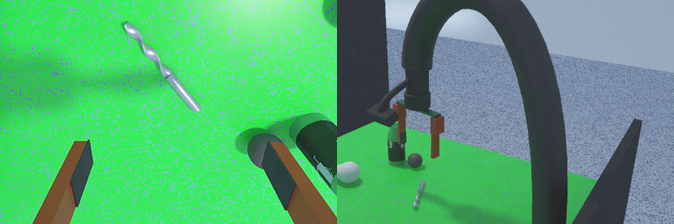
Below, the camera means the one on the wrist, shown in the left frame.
[request] Give the lateral move that would center the gripper on the drill bit at 164,68. In millimeters, please. Reply in plain English.
[reply] It comes to 7 mm left.
[request] How should the TCP move, along its own three axes, to reach the bottle at 335,160 (millimeters)? Reply in plain English.
[reply] The bottle at 335,160 is 145 mm right, 57 mm down and 55 mm forward.
[request] How much approach distance remains between the fingertips and the drill bit at 164,68 (millimeters)? Reply in plain English.
[reply] Close to 110 mm.
[request] tcp to the ball at 259,147 along the approach axis, how far
In millimeters, please. Reply in plain English.
[reply] Roughly 91 mm ahead of the tips.
[request] Work out how far left or right the ball at 259,147 is from the claw. In millimeters, please. Reply in plain English.
[reply] Maybe 96 mm right.
